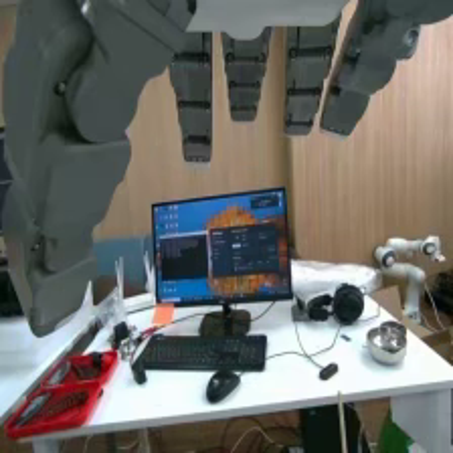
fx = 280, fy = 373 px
Question: Give me the depth of the bowl.
Answer: 80.4 centimetres.

Question: Let's figure out how wide the bowl is.
Answer: 10.6 centimetres.

Question: Work out how far the red trays is from the camera's viewpoint.
Answer: 74.8 centimetres.

